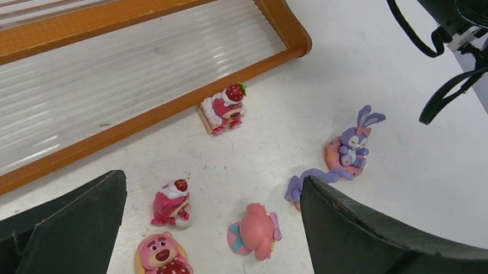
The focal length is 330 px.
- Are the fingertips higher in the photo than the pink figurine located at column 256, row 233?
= yes
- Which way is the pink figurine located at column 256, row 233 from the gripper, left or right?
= right
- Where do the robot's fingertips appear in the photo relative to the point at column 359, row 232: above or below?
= above
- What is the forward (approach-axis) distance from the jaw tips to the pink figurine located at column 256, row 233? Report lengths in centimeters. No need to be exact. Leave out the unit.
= 6
